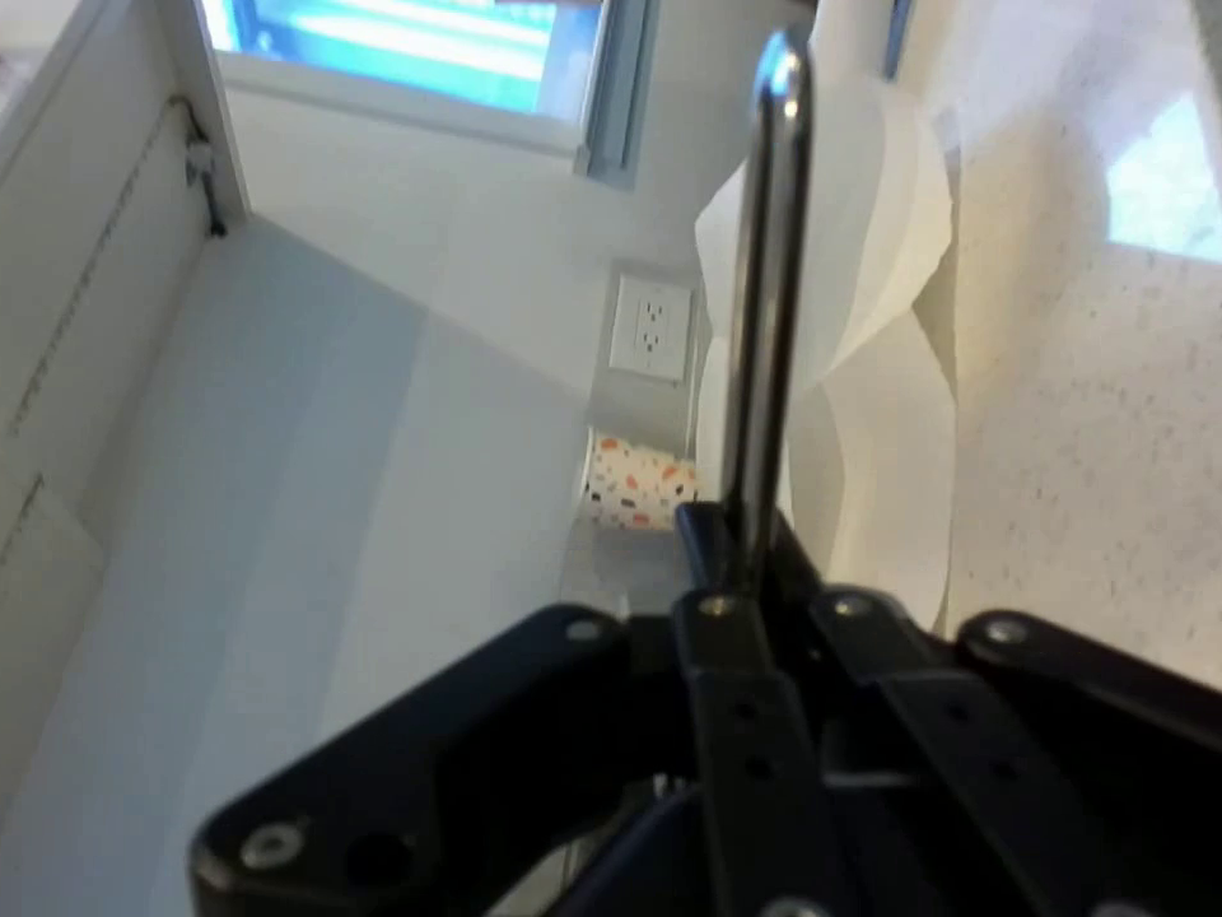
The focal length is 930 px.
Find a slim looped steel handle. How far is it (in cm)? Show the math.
Location: (780, 157)
Edge pixels: (733, 303), (797, 309)
Apparent size = sqrt((797 - 733)^2 + (309 - 303)^2) = 64 px
Actual size: about 1.0 cm
Depth = focal length * actual size / apparent size = 930 * 1.0 / 64 = 14.5 cm
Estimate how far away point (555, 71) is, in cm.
122.6
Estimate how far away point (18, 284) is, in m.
0.606
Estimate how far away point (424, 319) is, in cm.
95.2
